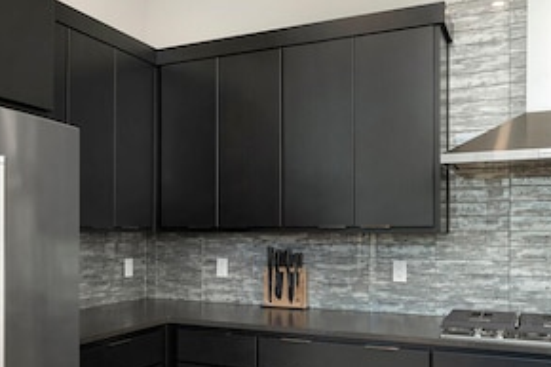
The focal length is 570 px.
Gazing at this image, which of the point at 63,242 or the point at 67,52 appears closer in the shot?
the point at 63,242

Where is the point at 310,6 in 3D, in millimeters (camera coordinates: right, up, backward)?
(207, 1040, -3515)

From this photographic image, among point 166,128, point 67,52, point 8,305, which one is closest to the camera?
point 8,305

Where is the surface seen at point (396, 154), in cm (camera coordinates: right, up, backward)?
(60, 13, -290)

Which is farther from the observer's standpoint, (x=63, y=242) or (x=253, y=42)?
(x=253, y=42)

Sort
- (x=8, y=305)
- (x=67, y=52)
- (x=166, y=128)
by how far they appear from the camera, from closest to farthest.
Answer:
(x=8, y=305)
(x=67, y=52)
(x=166, y=128)

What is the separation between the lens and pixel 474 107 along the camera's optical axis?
10.0 ft

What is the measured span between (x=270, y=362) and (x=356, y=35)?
1718 mm

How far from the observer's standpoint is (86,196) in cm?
290

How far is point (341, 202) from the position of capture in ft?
9.85

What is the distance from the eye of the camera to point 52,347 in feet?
6.39

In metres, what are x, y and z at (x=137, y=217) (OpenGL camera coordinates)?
(-0.80, -0.21, -3.30)

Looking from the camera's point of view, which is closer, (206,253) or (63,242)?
(63,242)

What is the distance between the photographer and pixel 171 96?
11.4ft

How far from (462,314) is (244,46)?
187 cm

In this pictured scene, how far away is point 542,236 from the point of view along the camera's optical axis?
2864 mm

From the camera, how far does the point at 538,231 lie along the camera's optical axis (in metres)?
2.87

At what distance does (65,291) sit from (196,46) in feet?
6.07

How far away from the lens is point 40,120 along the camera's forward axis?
197cm

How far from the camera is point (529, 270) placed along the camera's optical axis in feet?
9.43

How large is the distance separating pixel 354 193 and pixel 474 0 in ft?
3.94

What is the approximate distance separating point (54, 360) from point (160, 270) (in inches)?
74.1

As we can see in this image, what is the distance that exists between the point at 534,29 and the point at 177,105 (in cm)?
196
